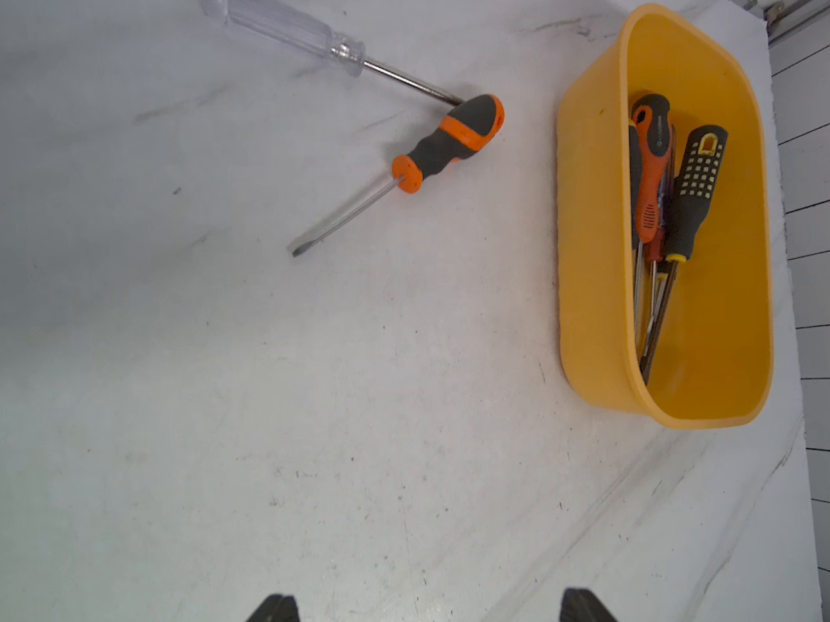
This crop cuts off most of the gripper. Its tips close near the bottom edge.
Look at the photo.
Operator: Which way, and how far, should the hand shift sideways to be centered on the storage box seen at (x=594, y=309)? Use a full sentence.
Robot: To line the gripper up with the storage box seen at (x=594, y=309), it needs to move 10.7 cm to the right.
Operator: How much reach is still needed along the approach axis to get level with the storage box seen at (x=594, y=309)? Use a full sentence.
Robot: The axial distance from the jaws to the storage box seen at (x=594, y=309) is 18.0 cm.
